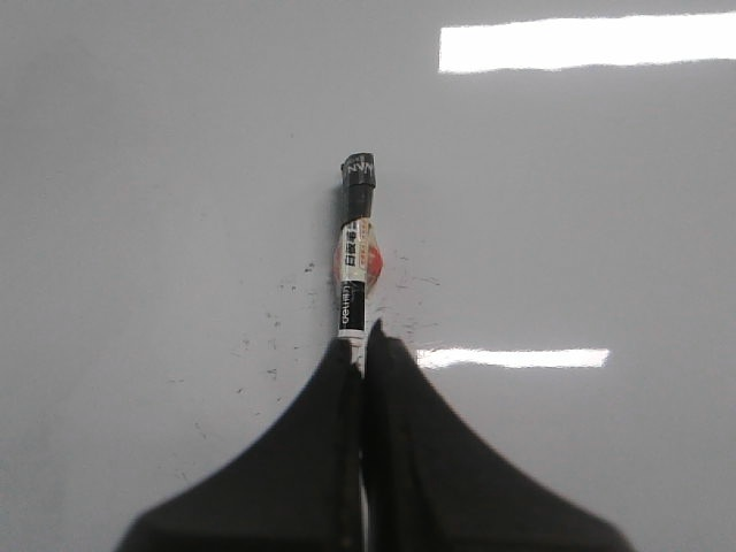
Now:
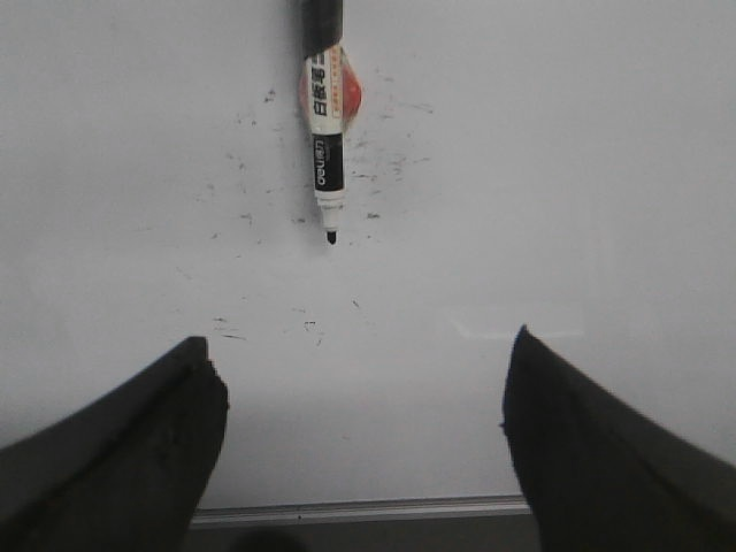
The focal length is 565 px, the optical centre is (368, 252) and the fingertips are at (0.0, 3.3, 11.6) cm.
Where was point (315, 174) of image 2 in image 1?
[340, 317]
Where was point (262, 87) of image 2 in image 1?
[304, 260]
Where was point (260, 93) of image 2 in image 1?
[302, 265]
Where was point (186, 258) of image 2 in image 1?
[207, 413]
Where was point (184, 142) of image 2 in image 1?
[233, 301]
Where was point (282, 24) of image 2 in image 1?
[326, 216]
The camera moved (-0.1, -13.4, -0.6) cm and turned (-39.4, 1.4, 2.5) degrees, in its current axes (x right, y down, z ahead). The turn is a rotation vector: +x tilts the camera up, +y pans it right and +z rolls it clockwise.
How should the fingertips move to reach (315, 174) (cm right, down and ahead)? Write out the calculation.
In image 1: (340, 317)
Lens distortion: small
With the camera's turn undone = (340, 317) rotated by (39.4, -1.4, -2.5) degrees = (313, -111)
Shift in y = -111 − 174 = -285 px
Pixels from centre = -111 − 252 = -363 px
Depth = (focal length × move down − pixels from centre × move ahead) ÷ shift = (565 × (-13.4) − (-363) × (-0.6)) ÷ (-285) = (-7571 − 217.8) ÷ (-285) = -7788.8 ÷ (-285) = 27.3 cm
Right of the camera = (x − centre x) × depth ÷ focal length = (315 − 368) × 27.3 ÷ 565 = -2.6 cm
Down from the camera = (y − centre y) × depth ÷ focal length = (174 − 252) × 27.3 ÷ 565 = -3.8 cm
From the fingertips = (right, down, depth) − fingertips = (-2.6, -3.8, 27.3) − (0.0, 3.3, 11.6) = (-2.6, -7.1, 15.7) cm
Between the fingers? no
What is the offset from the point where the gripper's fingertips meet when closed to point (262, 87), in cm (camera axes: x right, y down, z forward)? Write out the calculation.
In image 1: (304, 260)
Lens distortion: small
With the camera's turn undone = (304, 260) rotated by (39.4, -1.4, -2.5) degrees = (260, -195)
Shift in y = -195 − 87 = -282 px
Pixels from centre = -195 − 252 = -447 px
Depth = (focal length × move down − pixels from centre × move ahead) ÷ shift = (565 × (-13.4) − (-447) × (-0.6)) ÷ (-282) = (-7571 − 268.2) ÷ (-282) = -7839.2 ÷ (-282) = 27.8 cm
Right of the camera = (x − centre x) × depth ÷ focal length = (262 − 368) × 27.8 ÷ 565 = -5.2 cm
Down from the camera = (y − centre y) × depth ÷ focal length = (87 − 252) × 27.8 ÷ 565 = -8.1 cm
From the fingertips = (right, down, depth) − fingertips = (-5.2, -8.1, 27.8) − (0.0, 3.3, 11.6) = (-5.2, -11.4, 16.2) cm
Between the fingers? no
